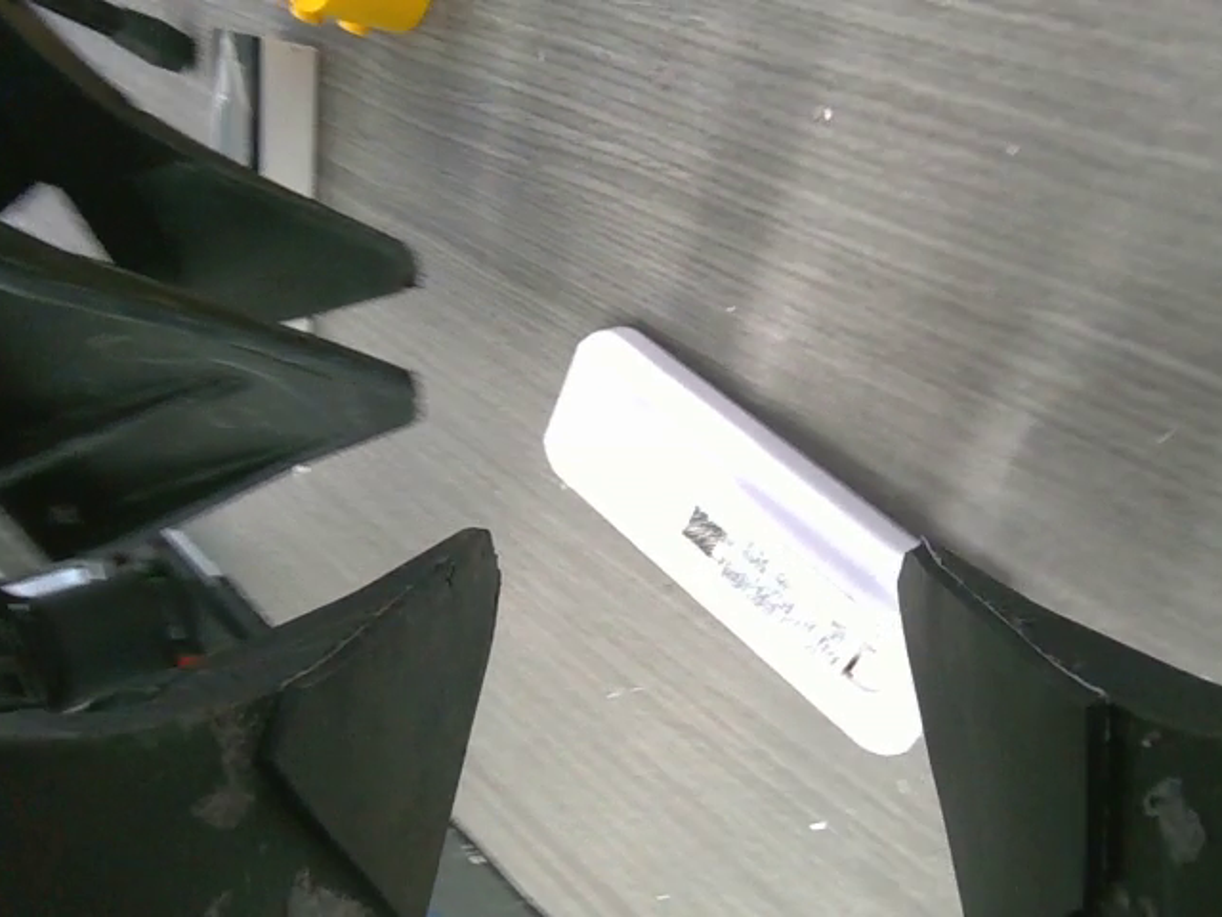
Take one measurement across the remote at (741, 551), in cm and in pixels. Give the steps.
True size ≈ 4.8 cm
Edges: (698, 600), (817, 467)
Size in the image = √((817 − 698)² + (600 − 467)²) = 178 px
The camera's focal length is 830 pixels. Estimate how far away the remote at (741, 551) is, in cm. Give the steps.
Distance from the camera = focal length × true size ÷ size in the image = 830 × 4.8 ÷ 178 = 22.4 cm
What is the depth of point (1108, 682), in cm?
8.1
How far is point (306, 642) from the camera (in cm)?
9.2
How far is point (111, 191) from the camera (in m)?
0.21
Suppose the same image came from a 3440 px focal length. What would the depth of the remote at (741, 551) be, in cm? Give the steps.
Distance from the camera = focal length × true size ÷ size in the image = 3440 × 4.8 ÷ 178 = 92.8 cm
